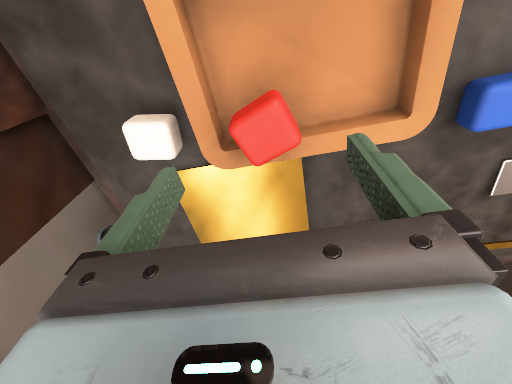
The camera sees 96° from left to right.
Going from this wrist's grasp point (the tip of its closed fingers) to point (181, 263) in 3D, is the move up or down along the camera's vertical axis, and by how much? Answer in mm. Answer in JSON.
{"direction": "down", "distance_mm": 38}

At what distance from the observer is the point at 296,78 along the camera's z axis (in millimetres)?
237

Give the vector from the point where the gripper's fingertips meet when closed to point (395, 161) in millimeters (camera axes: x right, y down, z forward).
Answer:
(62, 4, -47)

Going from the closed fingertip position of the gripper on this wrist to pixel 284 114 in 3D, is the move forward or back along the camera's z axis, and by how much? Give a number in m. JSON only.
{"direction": "forward", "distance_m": 0.039}

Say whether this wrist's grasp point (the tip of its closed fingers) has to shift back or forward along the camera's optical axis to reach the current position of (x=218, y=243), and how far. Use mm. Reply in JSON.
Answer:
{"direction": "back", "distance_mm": 83}

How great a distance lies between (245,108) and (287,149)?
5.4cm

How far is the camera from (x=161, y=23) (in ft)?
0.62

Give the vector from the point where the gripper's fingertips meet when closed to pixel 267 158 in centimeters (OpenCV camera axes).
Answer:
(0.9, -1.3, 6.2)

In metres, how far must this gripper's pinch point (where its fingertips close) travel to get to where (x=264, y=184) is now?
0.16

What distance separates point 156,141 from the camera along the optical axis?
24.7 cm

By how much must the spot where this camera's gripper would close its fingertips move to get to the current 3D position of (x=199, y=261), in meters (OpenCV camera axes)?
(-0.018, 0.038, -0.087)

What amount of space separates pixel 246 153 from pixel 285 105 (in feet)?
0.18

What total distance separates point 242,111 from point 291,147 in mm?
55

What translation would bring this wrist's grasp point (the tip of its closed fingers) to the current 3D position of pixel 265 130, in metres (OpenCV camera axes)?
(0.006, -0.035, 0.046)

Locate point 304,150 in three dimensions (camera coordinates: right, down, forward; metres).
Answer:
(0.053, -0.045, 0.250)

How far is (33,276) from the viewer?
0.84 metres

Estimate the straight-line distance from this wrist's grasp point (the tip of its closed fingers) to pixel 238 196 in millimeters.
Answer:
179

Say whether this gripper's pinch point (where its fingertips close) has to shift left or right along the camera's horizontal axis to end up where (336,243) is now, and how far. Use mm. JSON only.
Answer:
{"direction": "right", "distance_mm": 19}

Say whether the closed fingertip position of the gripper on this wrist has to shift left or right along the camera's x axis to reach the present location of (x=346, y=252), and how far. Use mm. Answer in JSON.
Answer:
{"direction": "right", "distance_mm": 20}

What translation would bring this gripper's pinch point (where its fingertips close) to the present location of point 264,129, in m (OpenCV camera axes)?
(0.005, -0.035, 0.045)
